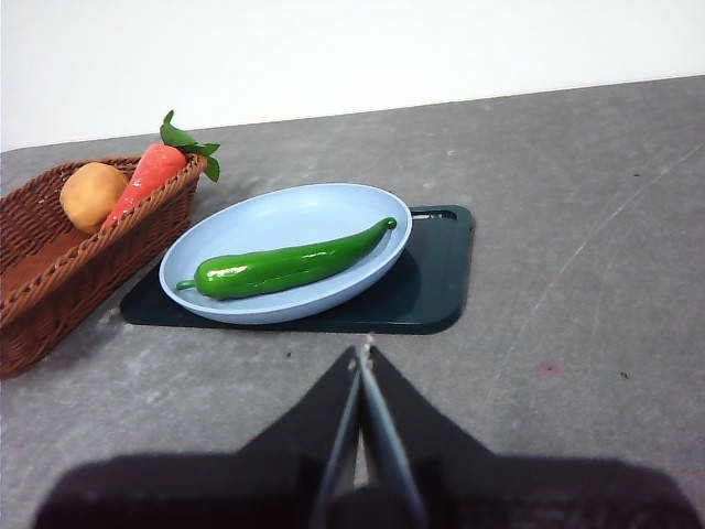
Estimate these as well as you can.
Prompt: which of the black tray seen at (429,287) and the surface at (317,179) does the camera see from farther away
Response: It's the surface at (317,179).

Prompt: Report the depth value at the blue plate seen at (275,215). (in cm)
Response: About 46.2 centimeters.

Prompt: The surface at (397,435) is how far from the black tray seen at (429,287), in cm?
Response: Estimated: 27.2 centimeters.

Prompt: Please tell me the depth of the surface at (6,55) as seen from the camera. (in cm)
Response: Around 80.4 centimeters.

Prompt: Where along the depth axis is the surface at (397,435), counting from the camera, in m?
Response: That's 0.085 meters.

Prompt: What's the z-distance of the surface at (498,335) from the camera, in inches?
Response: 12.0 inches, roughly.

